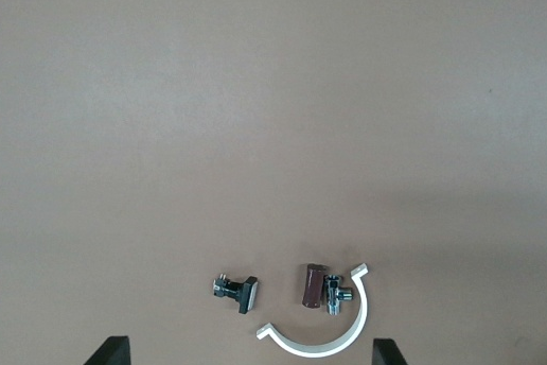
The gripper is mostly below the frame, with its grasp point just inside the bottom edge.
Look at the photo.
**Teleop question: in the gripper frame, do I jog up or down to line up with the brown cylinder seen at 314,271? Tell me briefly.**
It's down in the gripper's frame.

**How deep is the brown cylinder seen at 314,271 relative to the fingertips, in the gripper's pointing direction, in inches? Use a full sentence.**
Depth-wise, along the approach, the brown cylinder seen at 314,271 lies in front of the fingers by 17.2 in.

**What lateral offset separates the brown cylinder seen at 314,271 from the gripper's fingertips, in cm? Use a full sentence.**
The sideways correction needed to align the end effector with the brown cylinder seen at 314,271 is 6.5 cm to the right.

